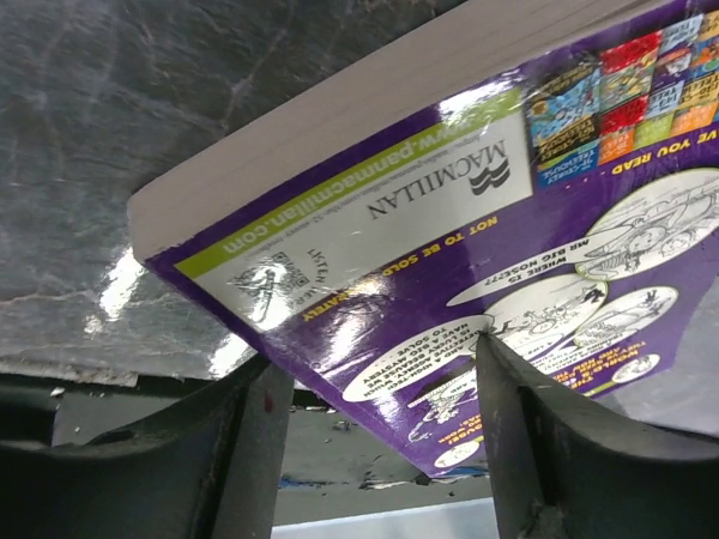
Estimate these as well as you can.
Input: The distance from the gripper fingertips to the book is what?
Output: about 7.0 cm
